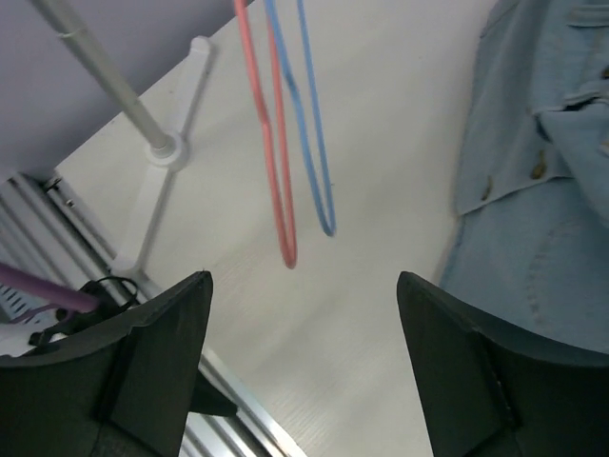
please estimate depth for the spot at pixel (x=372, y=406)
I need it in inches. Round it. 18
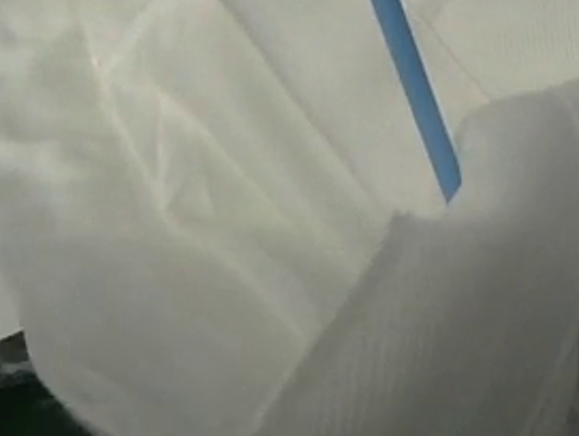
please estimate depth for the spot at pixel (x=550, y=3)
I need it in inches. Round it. 5
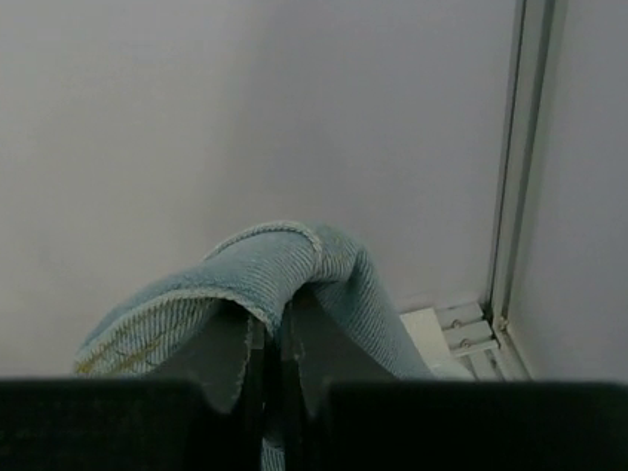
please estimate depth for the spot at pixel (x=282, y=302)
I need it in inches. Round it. 4
